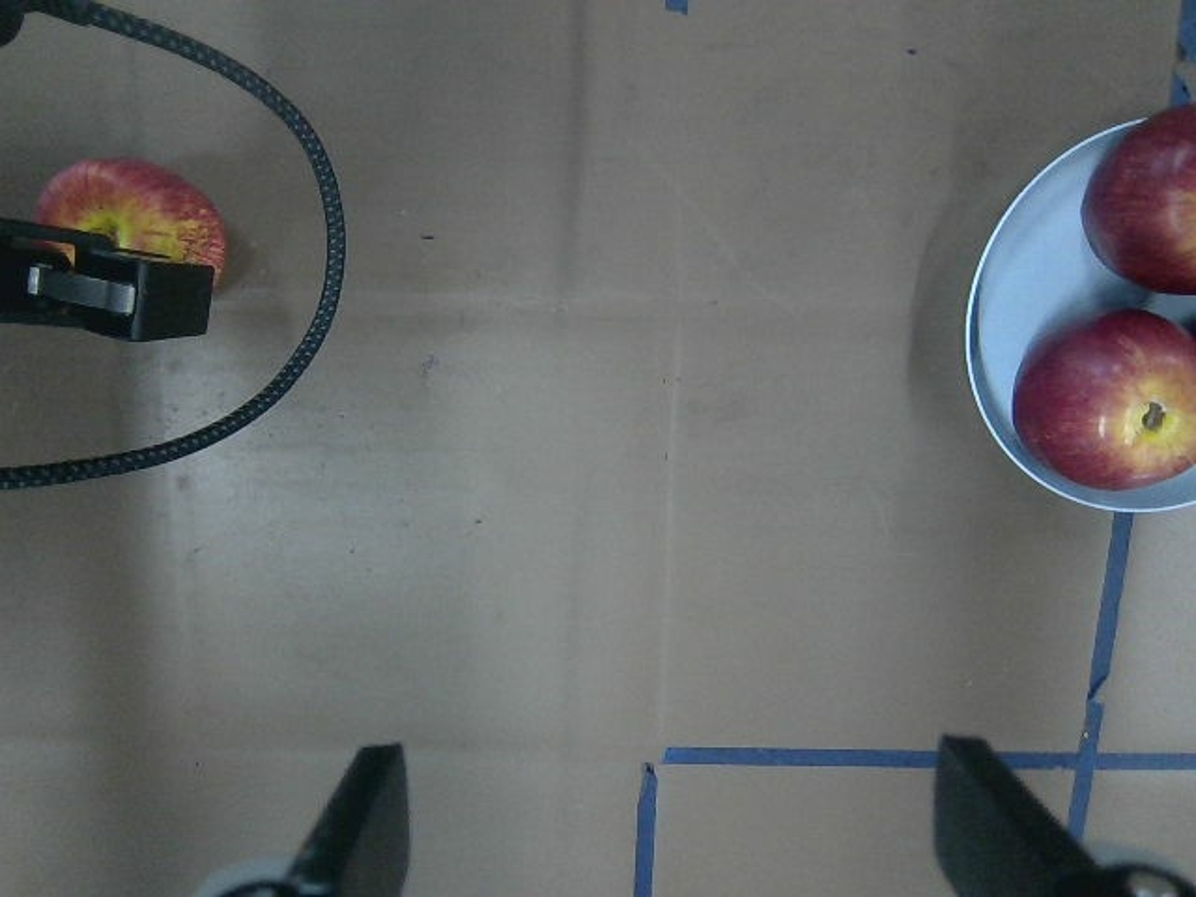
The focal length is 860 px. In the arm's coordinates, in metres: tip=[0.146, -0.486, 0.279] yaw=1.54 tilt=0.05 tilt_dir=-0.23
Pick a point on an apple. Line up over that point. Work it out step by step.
Apple: at (1107, 387)
Going straight down, the gripper lands at: (633, 487)
Gap right in the image ≈ 0.196 m
Gap up in the image ≈ 0.053 m
Image right, in the arm's axes = (cos(yaw), sin(yaw)) = (cos(1.54), sin(1.54)) = (0.031, 1.000)
Image up, in the arm's axes = (-sin(yaw), cos(yaw)) = (-1.000, 0.031)
Move = gap right · image right + gap up · image up = 0.196 · (0.031, 1.000) + 0.053 · (-1.000, 0.031) = (-0.047, 0.198) m
Goal = tip + move = (0.146, -0.486) + (-0.047, 0.198) = (0.099, -0.288) m
Length of the move = √((-0.047)² + 0.198²) = 0.204 m
Lined up before moving (within 0.02 m)? 0.204 ≥ 0.02, so no
